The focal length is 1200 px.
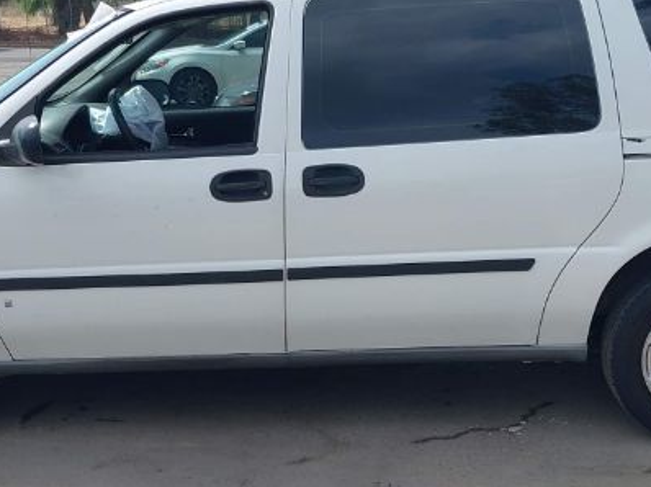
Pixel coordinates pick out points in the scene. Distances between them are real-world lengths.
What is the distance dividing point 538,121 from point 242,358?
4.96ft

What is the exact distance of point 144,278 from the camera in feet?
15.5

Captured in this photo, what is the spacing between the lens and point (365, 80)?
4684mm

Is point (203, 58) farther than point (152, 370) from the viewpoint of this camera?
Yes

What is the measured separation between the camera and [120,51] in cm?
489

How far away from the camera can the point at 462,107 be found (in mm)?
4657

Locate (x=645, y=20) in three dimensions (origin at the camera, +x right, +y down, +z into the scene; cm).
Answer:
(127, -88, 470)

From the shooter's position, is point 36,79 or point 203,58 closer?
point 36,79

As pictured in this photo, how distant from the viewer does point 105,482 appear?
15.1 feet

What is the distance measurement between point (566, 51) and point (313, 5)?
1.02 meters

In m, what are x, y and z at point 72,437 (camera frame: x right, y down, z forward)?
(-1.07, 0.82, 5.08)

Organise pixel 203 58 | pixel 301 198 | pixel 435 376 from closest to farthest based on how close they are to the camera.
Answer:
pixel 301 198, pixel 435 376, pixel 203 58

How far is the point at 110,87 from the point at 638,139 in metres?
2.18

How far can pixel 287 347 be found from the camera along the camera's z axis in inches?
189

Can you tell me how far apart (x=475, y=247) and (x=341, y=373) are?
4.45 ft

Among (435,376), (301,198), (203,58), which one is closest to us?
(301,198)

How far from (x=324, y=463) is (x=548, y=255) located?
3.95ft

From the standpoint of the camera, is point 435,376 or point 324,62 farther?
point 435,376

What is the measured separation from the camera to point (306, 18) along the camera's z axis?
4.73 m

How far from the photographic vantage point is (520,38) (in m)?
4.70

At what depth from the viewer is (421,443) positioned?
4.90 metres

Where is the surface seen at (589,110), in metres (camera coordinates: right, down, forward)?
(1.03, -0.52, 4.64)

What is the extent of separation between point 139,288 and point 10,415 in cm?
107
